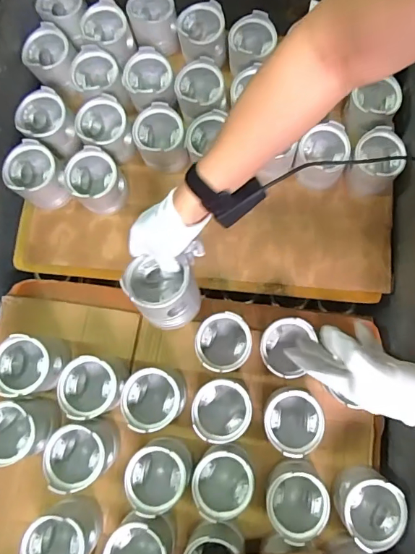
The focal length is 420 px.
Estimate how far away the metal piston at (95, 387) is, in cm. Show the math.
Edge pixels: (56, 388), (121, 387)
Physical span ~ 10.0 cm
Span in pixels = sqrt((121 - 56)**2 + (388 - 387)**2) = 65 px
Distance = focal length * physical span / span in pixels = 420 * 10.0 / 65 = 64.6 cm
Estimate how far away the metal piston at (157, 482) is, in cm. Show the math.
Edge pixels: (158, 439), (158, 515)
Physical span ~ 11.1 cm
Span in pixels = 515 - 439 = 76 px
Distance = focal length * physical span / span in pixels = 420 * 11.1 / 76 = 61.3 cm
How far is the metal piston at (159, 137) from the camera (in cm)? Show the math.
Edge pixels: (161, 103), (161, 171)
Physical span ~ 11.9 cm
Span in pixels = 171 - 103 = 68 px
Distance = focal length * physical span / span in pixels = 420 * 11.9 / 68 = 73.5 cm
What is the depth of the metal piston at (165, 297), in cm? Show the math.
Edge pixels: (122, 290), (199, 290)
Physical span ~ 10.2 cm
Span in pixels = 199 - 122 = 77 px
Distance = focal length * physical span / span in pixels = 420 * 10.2 / 77 = 55.6 cm
